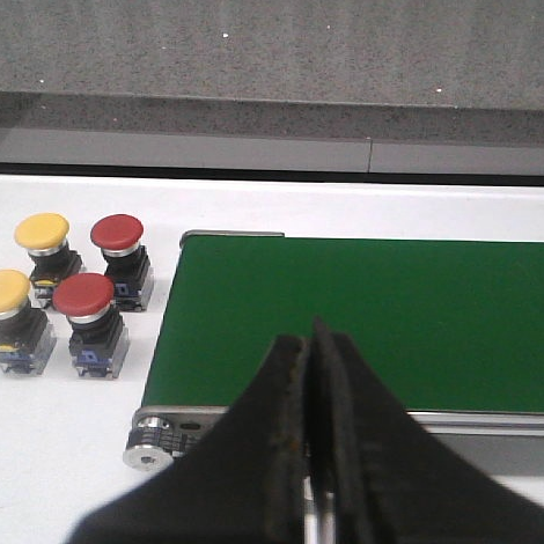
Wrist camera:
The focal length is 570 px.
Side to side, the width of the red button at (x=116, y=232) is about 3.8 cm.
